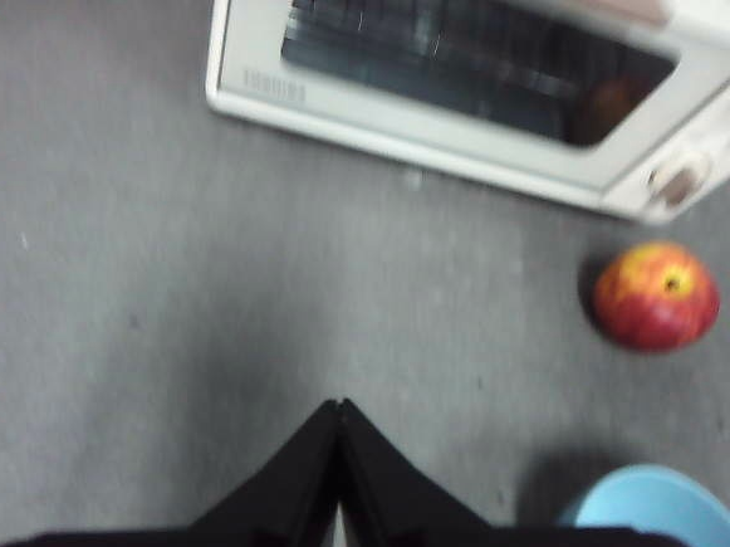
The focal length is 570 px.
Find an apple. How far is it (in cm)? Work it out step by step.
Location: (653, 296)
Endpoints: (633, 248), (675, 348)
Size in pixels = sqrt((675 - 633)^2 + (348 - 248)^2) = 108 px
True size: about 7.4 cm
Distance from the camera = focal length * true size / size in pixels = 570 * 7.4 / 108 = 39.1 cm
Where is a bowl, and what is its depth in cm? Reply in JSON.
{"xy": [661, 506], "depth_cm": 32.5}
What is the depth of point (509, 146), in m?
0.40
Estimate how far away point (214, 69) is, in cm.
36.6
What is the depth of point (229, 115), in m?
0.42
